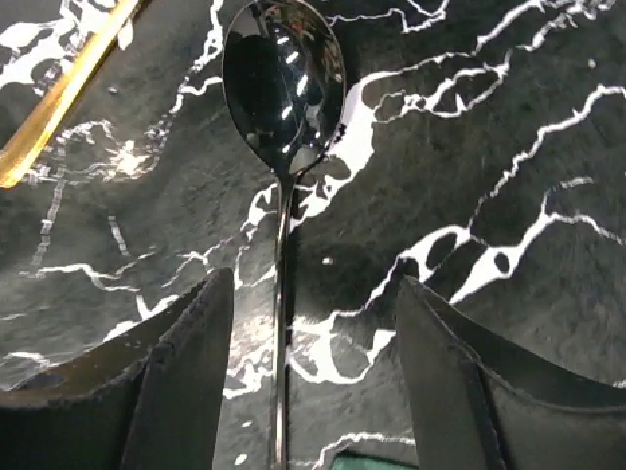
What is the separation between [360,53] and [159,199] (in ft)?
0.28

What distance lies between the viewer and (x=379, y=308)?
0.591 feet

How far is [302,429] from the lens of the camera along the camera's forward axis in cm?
19.4

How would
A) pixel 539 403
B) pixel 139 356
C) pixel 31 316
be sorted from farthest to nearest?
pixel 31 316 > pixel 139 356 > pixel 539 403

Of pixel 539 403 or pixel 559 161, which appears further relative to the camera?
pixel 559 161

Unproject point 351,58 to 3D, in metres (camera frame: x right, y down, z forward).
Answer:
(0.012, -0.056, 0.166)

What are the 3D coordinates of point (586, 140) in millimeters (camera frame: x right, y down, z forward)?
(83, -29, 158)

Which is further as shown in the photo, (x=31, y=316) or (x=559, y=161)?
(x=31, y=316)

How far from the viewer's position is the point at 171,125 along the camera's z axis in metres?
0.18

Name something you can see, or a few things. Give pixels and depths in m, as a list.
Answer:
- dark shiny spoon (284,77): 0.148 m
- gold handle (108,24): 0.178 m

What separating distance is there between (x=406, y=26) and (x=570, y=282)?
96mm

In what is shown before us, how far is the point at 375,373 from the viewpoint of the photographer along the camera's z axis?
0.607 feet

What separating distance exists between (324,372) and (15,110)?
0.488 ft

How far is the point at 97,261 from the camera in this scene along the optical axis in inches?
7.78

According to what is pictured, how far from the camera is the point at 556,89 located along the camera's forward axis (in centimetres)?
15.7

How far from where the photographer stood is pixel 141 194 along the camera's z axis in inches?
7.44

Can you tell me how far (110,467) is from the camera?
6.6 cm
